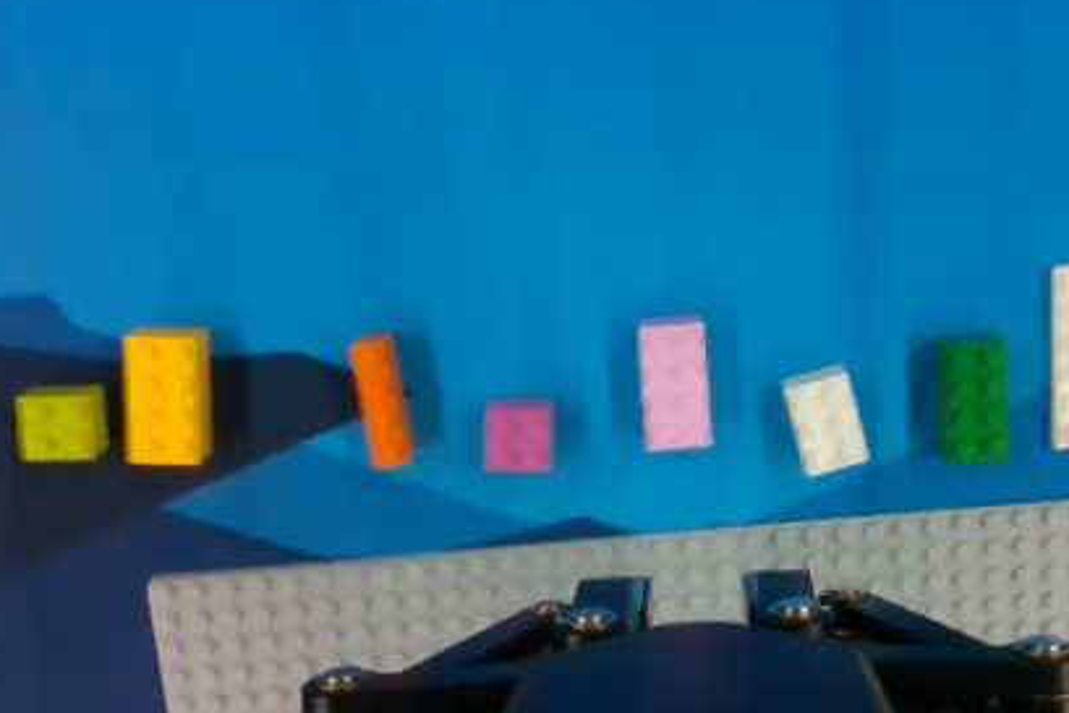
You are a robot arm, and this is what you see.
For a narrow frame that holds only half the photo, left or right, which half should go in so the small green plastic Lego brick at 970,356 is included? -> right
In a 1x2 grid whose cells are indexed by decreasing x, which cell contains the small green plastic Lego brick at 970,356, column 1 or column 0? -> column 0
